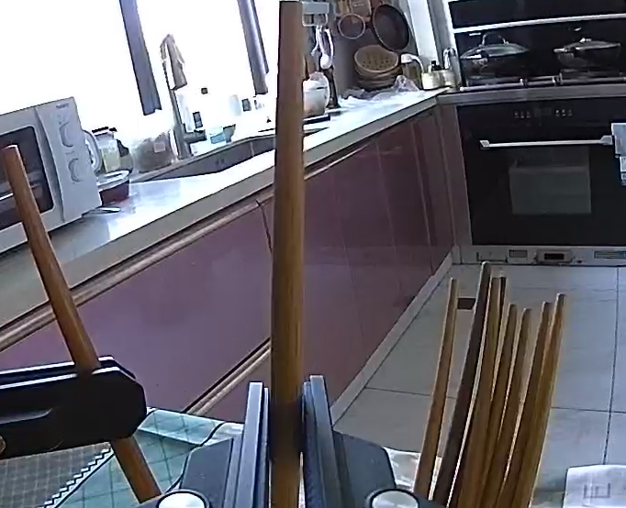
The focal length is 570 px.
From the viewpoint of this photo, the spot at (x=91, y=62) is 1.62 meters away.
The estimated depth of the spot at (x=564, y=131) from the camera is 2.11 meters.
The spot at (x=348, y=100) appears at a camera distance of 2.55 meters.
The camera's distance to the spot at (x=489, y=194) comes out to 2.37 meters.
